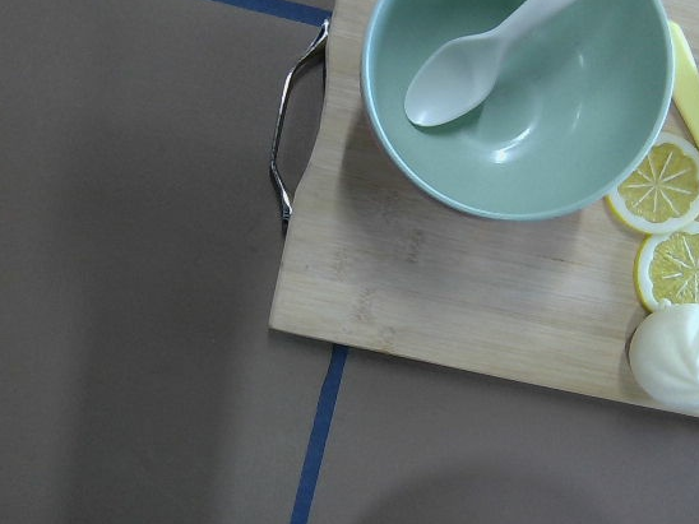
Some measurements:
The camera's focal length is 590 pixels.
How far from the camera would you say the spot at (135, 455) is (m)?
0.343
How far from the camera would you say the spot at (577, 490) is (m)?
0.349
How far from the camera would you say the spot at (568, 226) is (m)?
0.337
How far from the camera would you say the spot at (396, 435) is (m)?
0.345
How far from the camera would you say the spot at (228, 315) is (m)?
0.340
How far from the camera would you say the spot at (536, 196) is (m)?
0.278
